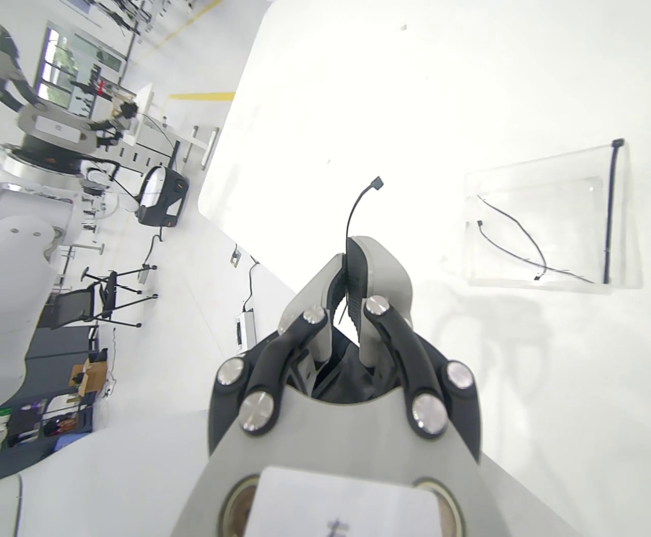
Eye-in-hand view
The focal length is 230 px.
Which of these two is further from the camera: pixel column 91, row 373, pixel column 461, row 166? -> The more distant is pixel column 91, row 373.
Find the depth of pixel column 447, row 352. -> That's 216 mm.
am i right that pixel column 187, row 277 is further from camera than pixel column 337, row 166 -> yes
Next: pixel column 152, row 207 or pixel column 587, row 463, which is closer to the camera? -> Looks like pixel column 587, row 463.
